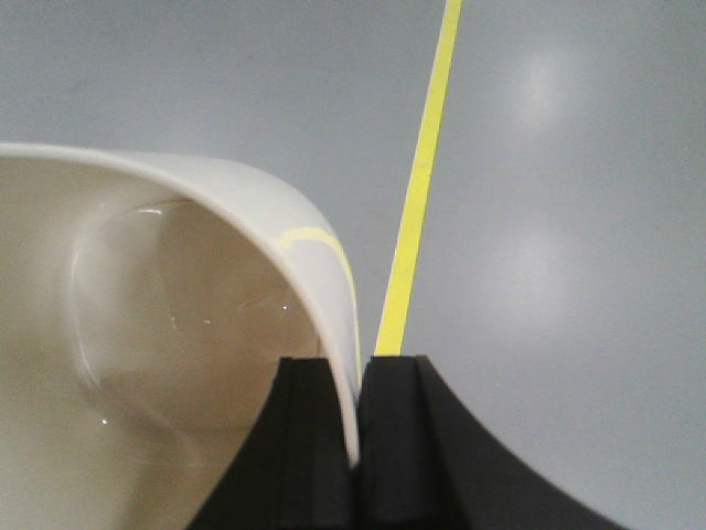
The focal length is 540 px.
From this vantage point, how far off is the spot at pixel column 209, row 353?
approx. 7.6 in

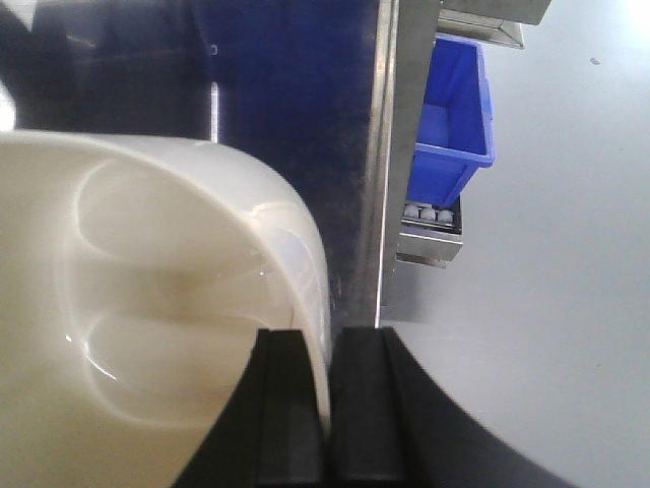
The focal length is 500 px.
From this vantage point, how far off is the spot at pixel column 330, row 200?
approx. 11.9 in

